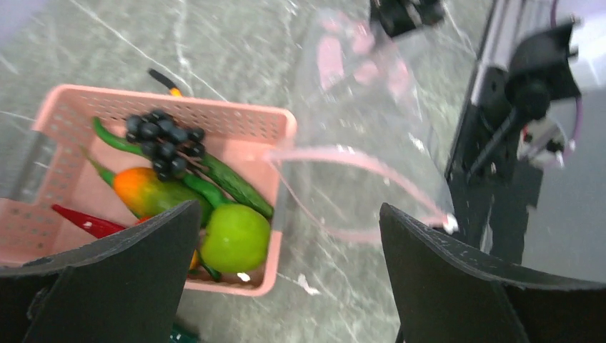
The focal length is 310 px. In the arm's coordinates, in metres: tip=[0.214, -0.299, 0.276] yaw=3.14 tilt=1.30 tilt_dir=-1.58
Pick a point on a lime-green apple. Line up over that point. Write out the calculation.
Lime-green apple: pixel (236, 237)
Where the gripper would land: (290, 270)
Gap right in the image: about -0.056 m
Gap up in the image: about 0.024 m
Image right, in the arm's axes = (cos(yaw), sin(yaw)) = (cos(3.14), sin(3.14)) = (-1.000, 0.002)
Image up, in the arm's axes = (-sin(yaw), cos(yaw)) = (-0.002, -1.000)
Move = gap right * image right + gap up * image up = -0.056 * (-1.000, 0.002) + 0.024 * (-0.002, -1.000) = (0.056, -0.024) m
Target = tip + move = (0.214, -0.299) + (0.056, -0.024) = (0.270, -0.323) m
Distance to move = sqrt(0.056^2 + (-0.024)^2) = 0.061 m
Lined up already (within 0.02 m)? 0.061 >= 0.02, so no
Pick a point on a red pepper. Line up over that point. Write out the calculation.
Red pepper: pixel (85, 224)
Where the gripper would land: (290, 270)
Gap right in the image: about -0.241 m
Gap up in the image: about 0.042 m
Image right, in the arm's axes = (cos(yaw), sin(yaw)) = (cos(3.14), sin(3.14)) = (-1.000, 0.002)
Image up, in the arm's axes = (-sin(yaw), cos(yaw)) = (-0.002, -1.000)
Move = gap right * image right + gap up * image up = -0.241 * (-1.000, 0.002) + 0.042 * (-0.002, -1.000) = (0.241, -0.042) m
Target = tip + move = (0.214, -0.299) + (0.241, -0.042) = (0.455, -0.341) m
Distance to move = sqrt(0.241^2 + (-0.042)^2) = 0.245 m
Lined up already (within 0.02 m)? 0.245 >= 0.02, so no
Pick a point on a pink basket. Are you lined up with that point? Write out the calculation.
Pink basket: pixel (243, 120)
Where the gripper would land: (290, 270)
Gap right in the image: about -0.065 m
Gap up in the image: about 0.175 m
Image right, in the arm's axes = (cos(yaw), sin(yaw)) = (cos(3.14), sin(3.14)) = (-1.000, 0.002)
Image up, in the arm's axes = (-sin(yaw), cos(yaw)) = (-0.002, -1.000)
Move = gap right * image right + gap up * image up = -0.065 * (-1.000, 0.002) + 0.175 * (-0.002, -1.000) = (0.065, -0.175) m
Target = tip + move = (0.214, -0.299) + (0.065, -0.175) = (0.279, -0.474) m
Distance to move = sqrt(0.065^2 + (-0.175)^2) = 0.187 m
Lined up (within 0.02 m)? 0.187 >= 0.02, so no
